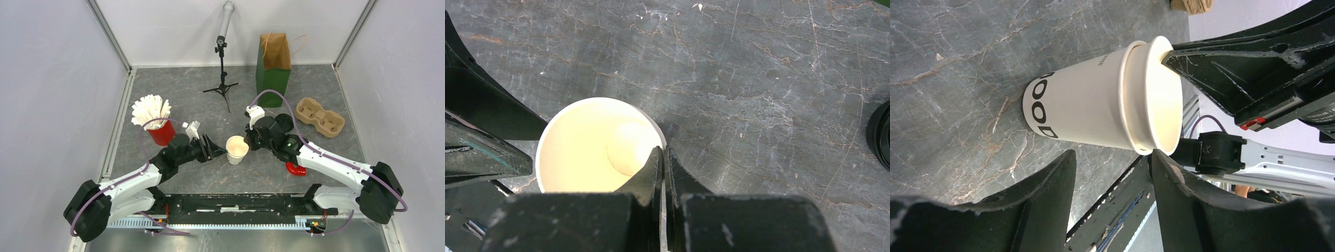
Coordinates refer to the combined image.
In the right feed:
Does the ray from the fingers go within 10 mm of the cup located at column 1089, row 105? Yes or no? No
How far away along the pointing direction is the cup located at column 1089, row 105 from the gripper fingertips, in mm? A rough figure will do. 29
